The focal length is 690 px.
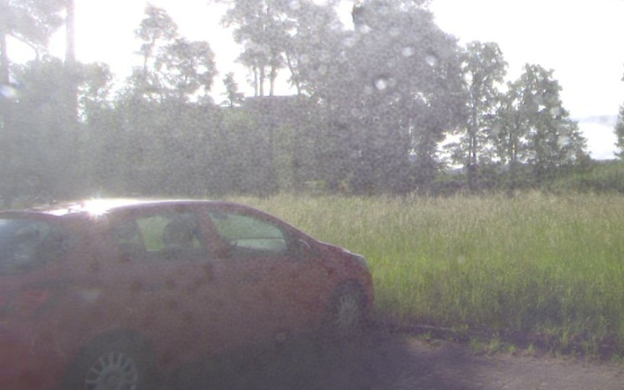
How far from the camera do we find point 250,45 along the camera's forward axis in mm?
54533

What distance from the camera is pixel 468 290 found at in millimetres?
7320

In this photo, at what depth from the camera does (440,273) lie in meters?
8.00

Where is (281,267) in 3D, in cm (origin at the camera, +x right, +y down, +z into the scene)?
(-25, 60, 616)

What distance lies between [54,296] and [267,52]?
47248 millimetres

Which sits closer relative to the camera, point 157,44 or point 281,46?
point 281,46

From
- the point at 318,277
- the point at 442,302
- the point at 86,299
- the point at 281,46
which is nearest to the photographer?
the point at 86,299

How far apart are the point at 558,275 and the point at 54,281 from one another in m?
4.73

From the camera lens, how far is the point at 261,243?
263 inches

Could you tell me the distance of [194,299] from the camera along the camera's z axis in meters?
5.47

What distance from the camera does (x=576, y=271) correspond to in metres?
6.84

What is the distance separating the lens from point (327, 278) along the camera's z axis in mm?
6617

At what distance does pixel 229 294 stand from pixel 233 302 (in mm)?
73

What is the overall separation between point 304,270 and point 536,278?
2550mm

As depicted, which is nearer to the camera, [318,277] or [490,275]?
[318,277]

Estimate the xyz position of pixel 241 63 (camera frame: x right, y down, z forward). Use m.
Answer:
(-5.53, -10.23, 58.02)

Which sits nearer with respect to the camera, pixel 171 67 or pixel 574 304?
pixel 574 304

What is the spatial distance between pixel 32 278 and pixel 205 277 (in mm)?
1203

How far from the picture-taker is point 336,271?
672 centimetres

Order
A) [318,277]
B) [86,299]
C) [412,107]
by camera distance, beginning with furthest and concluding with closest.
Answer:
[412,107]
[318,277]
[86,299]

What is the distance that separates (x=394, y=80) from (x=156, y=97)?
1189 inches

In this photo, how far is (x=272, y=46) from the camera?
5035 cm

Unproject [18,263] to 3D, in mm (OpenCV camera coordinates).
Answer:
(-1878, 429, 4967)
